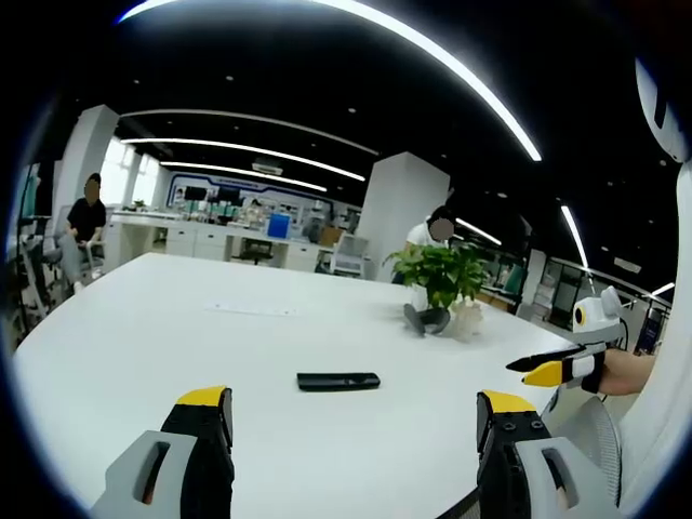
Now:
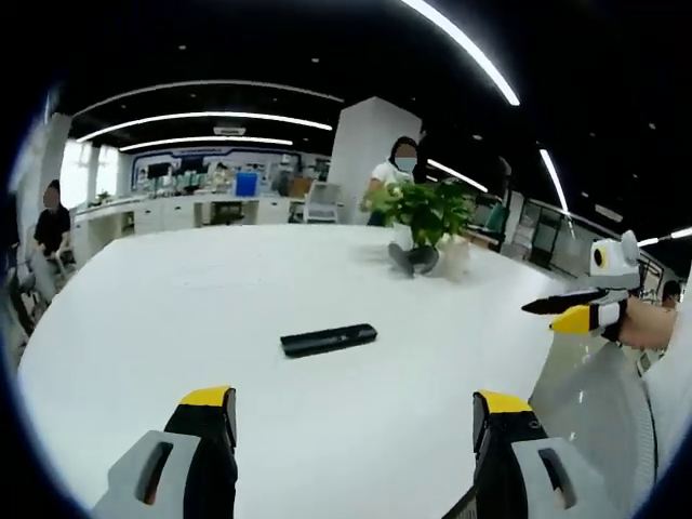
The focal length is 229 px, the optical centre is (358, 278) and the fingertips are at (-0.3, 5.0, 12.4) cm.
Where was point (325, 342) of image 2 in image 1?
[335, 383]
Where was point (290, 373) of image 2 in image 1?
[301, 405]
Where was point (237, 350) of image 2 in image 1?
[256, 377]
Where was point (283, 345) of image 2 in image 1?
[298, 380]
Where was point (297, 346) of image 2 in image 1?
[310, 383]
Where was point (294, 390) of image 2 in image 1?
[302, 418]
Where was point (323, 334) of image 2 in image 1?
[334, 376]
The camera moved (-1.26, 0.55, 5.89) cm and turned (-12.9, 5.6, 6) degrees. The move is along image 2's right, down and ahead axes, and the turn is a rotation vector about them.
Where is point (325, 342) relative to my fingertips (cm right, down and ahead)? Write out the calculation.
In image 1: (335, 383)
Lens distortion: too large to triangulate
Depth ≈ 31.5 cm
Right of the camera ≈ -4.6 cm
Down from the camera ≈ 9.2 cm
Offset = (right, down, depth) - fingertips = (-4.6, 9.2, 31.5) - (-0.3, 5.0, 12.4) = (-4.3, 4.2, 19.1) cm
Between the fingers? no
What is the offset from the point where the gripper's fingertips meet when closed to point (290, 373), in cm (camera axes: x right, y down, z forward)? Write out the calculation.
In image 1: (301, 405)
Lens distortion: too large to triangulate
Depth ≈ 26.4 cm
Right of the camera ≈ -8.7 cm
Down from the camera ≈ 12.1 cm
Offset = (right, down, depth) - fingertips = (-8.7, 12.1, 26.4) - (-0.3, 5.0, 12.4) = (-8.4, 7.1, 14.0) cm
Between the fingers? no
